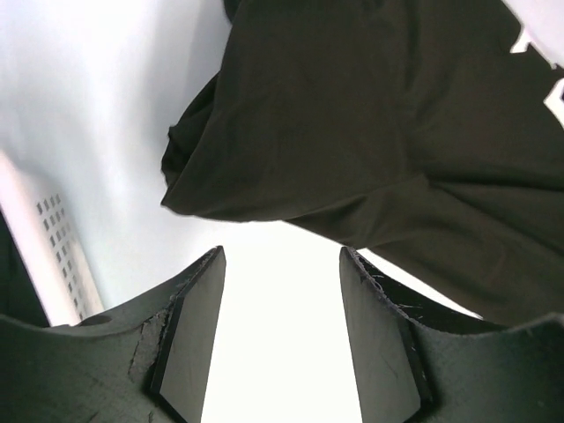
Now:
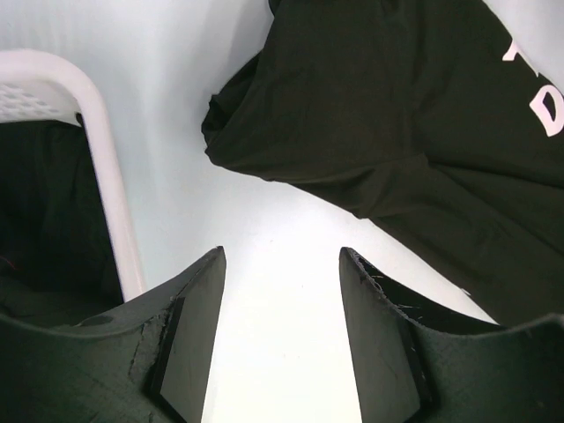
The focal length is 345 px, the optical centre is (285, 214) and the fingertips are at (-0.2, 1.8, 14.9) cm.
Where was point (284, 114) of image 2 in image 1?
[252, 149]
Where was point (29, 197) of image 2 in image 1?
out of view
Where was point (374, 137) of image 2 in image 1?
[362, 162]
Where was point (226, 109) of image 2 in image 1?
[185, 146]
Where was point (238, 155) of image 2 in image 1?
[205, 200]
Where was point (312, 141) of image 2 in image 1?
[289, 175]
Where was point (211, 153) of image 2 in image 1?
[172, 202]
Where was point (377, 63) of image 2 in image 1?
[361, 73]
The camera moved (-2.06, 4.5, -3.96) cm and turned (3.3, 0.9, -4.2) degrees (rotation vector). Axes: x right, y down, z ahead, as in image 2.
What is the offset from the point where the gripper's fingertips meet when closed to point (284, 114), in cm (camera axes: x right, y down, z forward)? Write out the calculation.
Match in image 1: (252, 149)
Lens distortion: small
Corrected for the turn = (252, 149) rotated by (-3.3, -0.9, 4.2) degrees = (251, 167)
Shift in y = 167 − 114 = 53 px
Pixels from centre = 167 − 214 = -47 px
Depth = (focal length × move down − pixels from centre × move ahead) / shift = (345 × 4.5 − (-47) × (-3.96)) / 53 = (1552.5 − 186.12) / 53 = 1366.38 / 53 = 25.8 cm
Right of the camera = (x − centre x) × depth / focal length = (284 − 285) × 25.8 / 345 = -0.1 cm
Down from the camera = (y − centre y) × depth / focal length = (114 − 214) × 25.8 / 345 = -7.5 cm
Offset = (right, down, depth) − fingertips = (-0.1, -7.5, 25.8) − (-0.2, 1.8, 14.9) = (0.1, -9.3, 10.9) cm
Between the fingers? no
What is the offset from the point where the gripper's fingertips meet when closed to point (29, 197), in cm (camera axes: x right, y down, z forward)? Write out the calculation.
Match in image 1: out of view, so can't triangulate
Depth by eye ≈ 27.4 cm
Right of the camera ≈ -20.5 cm
Down from the camera ≈ -1.3 cm
Offset = (right, down, depth) − fingertips = (-20.5, -1.3, 27.4) − (-0.2, 1.8, 14.9) = (-20.3, -3.1, 12.5) cm
Between the fingers? no
